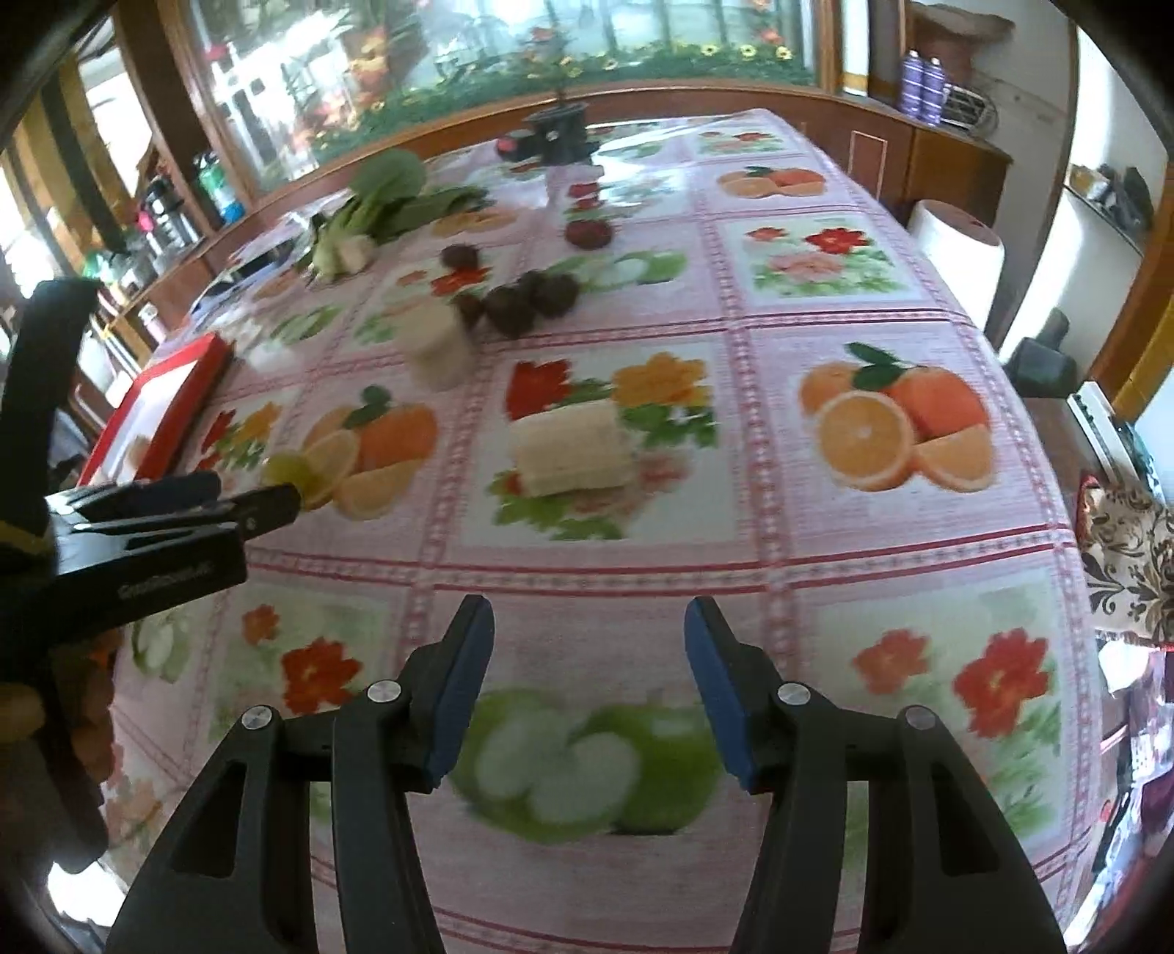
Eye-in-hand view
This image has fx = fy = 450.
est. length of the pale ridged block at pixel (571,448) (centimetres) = 4
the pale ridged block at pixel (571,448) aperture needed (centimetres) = 3
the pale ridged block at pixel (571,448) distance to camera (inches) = 6
